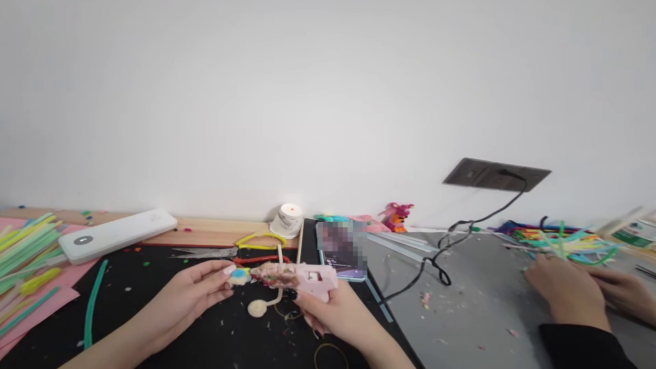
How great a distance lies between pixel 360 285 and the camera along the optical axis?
1.394 ft

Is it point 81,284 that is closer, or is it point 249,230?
point 81,284

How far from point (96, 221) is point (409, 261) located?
63.1 cm

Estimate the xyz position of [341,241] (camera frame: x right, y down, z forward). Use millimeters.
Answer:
(21, 148, 466)

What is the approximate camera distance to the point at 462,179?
21.67 inches

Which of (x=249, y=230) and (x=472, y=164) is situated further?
(x=472, y=164)

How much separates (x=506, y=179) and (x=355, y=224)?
0.393 meters

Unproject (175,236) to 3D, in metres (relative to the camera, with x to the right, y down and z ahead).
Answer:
(-0.290, 0.130, 0.390)

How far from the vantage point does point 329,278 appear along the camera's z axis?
0.934 ft

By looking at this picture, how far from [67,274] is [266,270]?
0.288 meters

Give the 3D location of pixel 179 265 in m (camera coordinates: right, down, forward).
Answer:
(-0.244, 0.175, 0.344)

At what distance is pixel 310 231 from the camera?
49.1cm

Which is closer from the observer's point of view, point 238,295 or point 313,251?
point 238,295

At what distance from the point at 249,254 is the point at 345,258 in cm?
18.3

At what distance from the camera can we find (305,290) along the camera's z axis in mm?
291

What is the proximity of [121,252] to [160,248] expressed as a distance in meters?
0.055

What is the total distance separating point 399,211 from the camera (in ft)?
1.861

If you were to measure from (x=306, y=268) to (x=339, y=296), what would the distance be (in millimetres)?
61

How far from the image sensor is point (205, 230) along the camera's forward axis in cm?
42.5

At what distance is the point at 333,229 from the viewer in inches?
20.60

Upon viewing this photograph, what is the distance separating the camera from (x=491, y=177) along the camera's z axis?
1.869 ft
